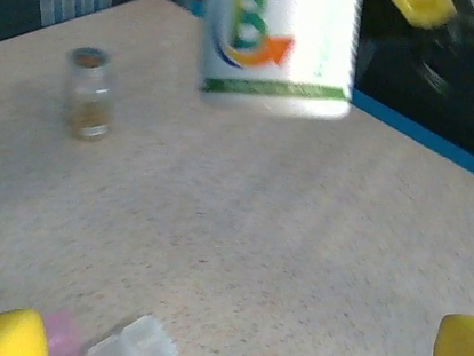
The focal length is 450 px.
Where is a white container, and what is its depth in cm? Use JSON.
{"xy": [278, 21], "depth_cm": 12.4}
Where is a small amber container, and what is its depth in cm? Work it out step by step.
Location: (88, 94)
Edges: (87, 47), (87, 140)
Apparent span = 140 − 47 = 93 px
Physical span ≈ 10.0 cm
Distance from the camera = focal length × physical span / apparent span = 450 × 10.0 / 93 = 48.4 cm
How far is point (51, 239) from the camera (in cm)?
39.9
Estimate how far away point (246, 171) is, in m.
0.52
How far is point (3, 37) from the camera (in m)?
0.59
